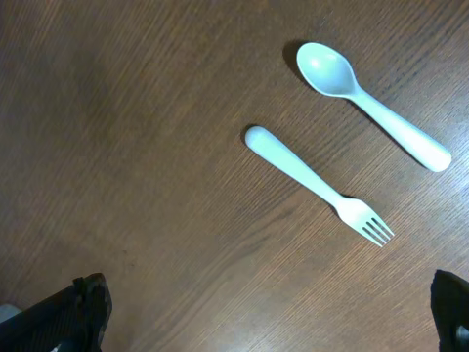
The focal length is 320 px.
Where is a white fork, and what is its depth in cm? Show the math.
Pixel: (355, 211)
Endpoints: (247, 132), (389, 239)
Apparent size = √((389 − 247)² + (239 − 132)²) = 178 px
Real size ≈ 16.7 cm
Distance = focal length × real size ÷ apparent size = 320 × 16.7 ÷ 178 = 30.0 cm
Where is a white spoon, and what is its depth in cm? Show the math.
Pixel: (324, 65)
Endpoints: (299, 50), (448, 162)
Apparent size = √((448 − 299)² + (162 − 50)²) = 186 px
Real size ≈ 15.8 cm
Distance = focal length × real size ÷ apparent size = 320 × 15.8 ÷ 186 = 27.2 cm
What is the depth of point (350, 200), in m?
0.290
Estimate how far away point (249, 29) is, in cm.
26.3
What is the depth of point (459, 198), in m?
0.284
